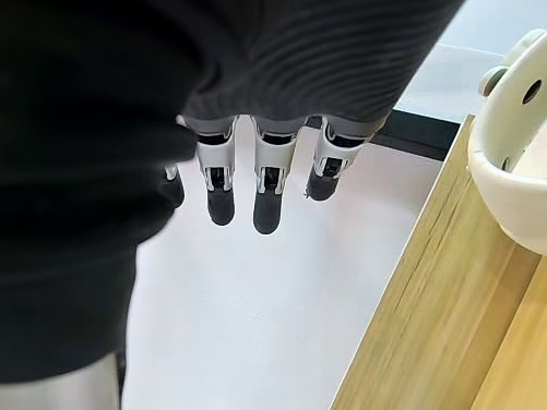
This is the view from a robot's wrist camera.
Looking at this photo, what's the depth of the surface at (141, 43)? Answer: ~4.1 cm
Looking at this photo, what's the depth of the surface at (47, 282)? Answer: ~4.7 cm
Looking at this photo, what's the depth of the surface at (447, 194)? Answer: ~25.6 cm
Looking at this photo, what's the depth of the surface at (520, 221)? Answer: ~14.4 cm
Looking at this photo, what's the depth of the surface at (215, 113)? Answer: ~7.5 cm
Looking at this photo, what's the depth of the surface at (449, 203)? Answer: ~25.3 cm
